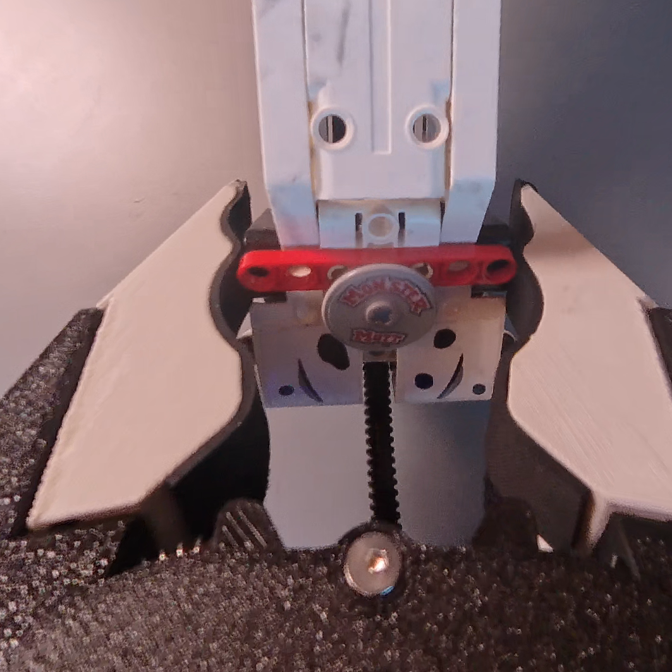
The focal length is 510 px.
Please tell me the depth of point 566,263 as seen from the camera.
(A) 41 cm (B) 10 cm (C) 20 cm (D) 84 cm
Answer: (B)
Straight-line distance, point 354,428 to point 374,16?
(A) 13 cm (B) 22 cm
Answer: (A)
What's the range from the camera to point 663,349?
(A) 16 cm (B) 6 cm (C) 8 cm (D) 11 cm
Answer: (C)
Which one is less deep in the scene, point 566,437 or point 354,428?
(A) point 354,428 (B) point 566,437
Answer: (B)
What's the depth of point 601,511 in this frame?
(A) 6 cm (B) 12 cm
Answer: (A)
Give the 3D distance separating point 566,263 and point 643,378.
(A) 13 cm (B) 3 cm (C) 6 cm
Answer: (B)
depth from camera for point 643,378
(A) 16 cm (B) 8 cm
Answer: (B)
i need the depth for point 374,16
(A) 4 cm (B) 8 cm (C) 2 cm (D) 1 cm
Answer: (B)
